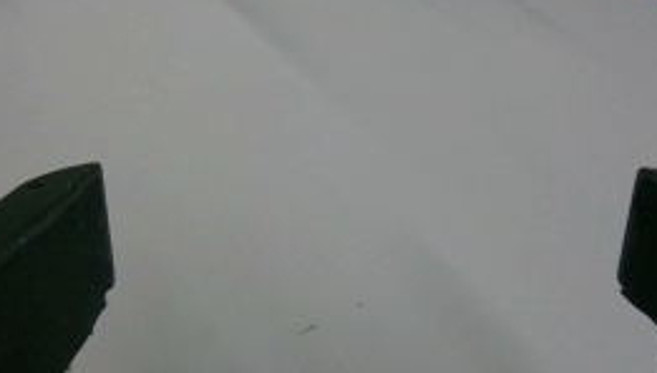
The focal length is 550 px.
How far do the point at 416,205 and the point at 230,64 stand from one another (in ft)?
0.345

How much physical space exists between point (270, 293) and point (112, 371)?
49 millimetres

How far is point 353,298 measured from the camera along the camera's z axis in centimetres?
17.7

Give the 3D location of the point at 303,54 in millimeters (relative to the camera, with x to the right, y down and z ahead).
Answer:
(-12, -64, 259)

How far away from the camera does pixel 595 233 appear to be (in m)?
0.219

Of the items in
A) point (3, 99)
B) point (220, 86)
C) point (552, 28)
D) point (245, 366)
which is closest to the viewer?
point (245, 366)

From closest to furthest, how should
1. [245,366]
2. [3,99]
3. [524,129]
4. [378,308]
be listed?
1. [245,366]
2. [378,308]
3. [3,99]
4. [524,129]

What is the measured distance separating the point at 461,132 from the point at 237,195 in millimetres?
107

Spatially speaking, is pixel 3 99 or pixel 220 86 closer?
pixel 3 99

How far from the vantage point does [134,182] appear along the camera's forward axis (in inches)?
7.45

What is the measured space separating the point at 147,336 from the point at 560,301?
136 mm

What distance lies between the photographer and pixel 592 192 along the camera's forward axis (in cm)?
23.5

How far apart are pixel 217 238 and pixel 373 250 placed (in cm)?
5.3

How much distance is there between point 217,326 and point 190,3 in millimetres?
174

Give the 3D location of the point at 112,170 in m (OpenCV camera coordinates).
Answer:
(-0.076, -0.006, 0.191)

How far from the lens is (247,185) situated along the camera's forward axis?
0.199 m

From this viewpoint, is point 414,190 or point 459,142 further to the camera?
point 459,142

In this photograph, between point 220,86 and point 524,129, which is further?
point 524,129

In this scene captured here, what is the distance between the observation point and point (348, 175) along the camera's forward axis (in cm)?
21.3

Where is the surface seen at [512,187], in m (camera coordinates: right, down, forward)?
(0.075, 0.000, 0.226)

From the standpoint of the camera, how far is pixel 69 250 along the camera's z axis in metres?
0.076

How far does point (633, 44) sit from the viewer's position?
335 mm

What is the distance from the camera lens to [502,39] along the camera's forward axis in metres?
0.307
